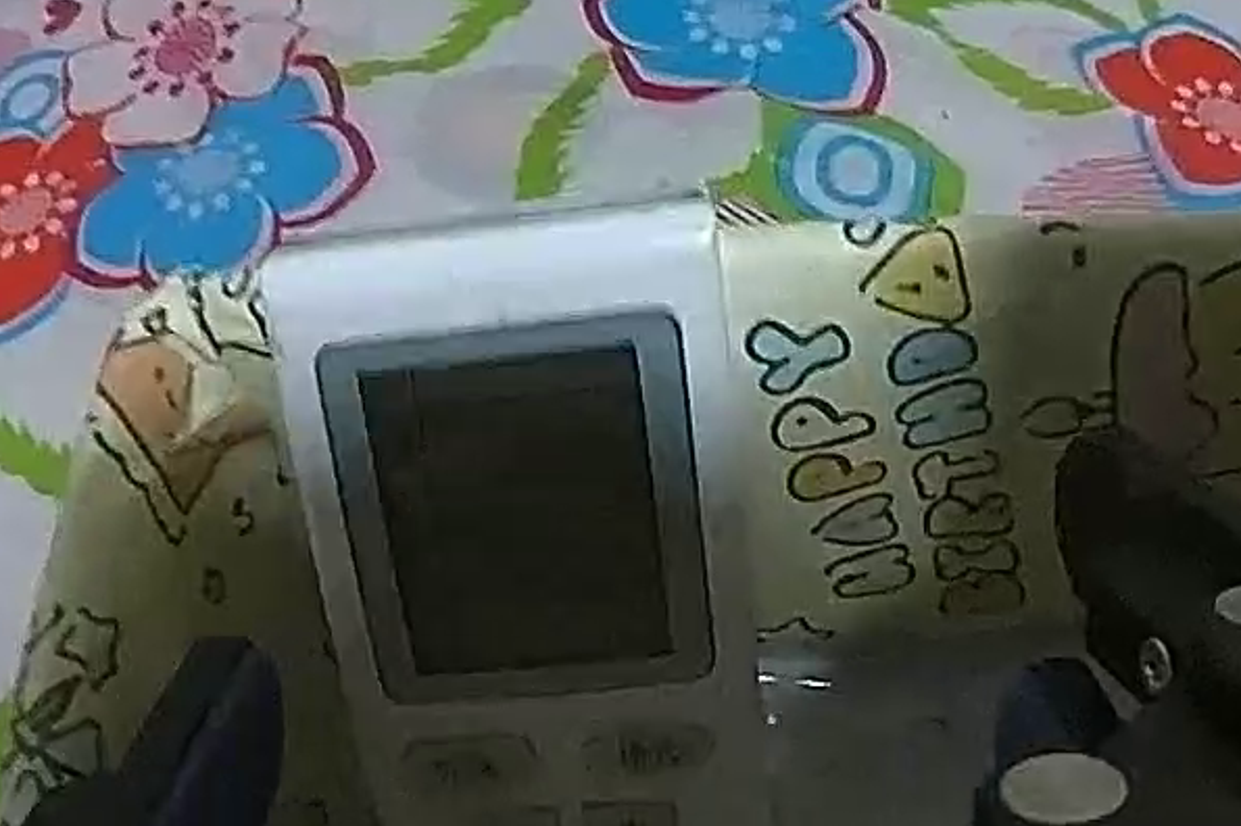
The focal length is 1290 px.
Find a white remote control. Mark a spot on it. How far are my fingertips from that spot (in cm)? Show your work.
Where the fingertips would meet: pixel (625, 660), depth ≈ 13.1 cm
White remote control: pixel (505, 407), depth ≈ 12.1 cm
Forward = object depth - fingertip depth = 12.1 - 13.1 = -1.0 cm
Right of the fingertips ≈ -1.1 cm
Down from the fingertips ≈ -2.7 cm
Distance = √(forward² + right² + down²) = √((-1.0)² + (-1.1)² + (-2.7)²) = 3.1 cm
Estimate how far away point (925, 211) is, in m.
0.273
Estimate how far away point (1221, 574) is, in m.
0.094
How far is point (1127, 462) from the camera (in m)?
0.113
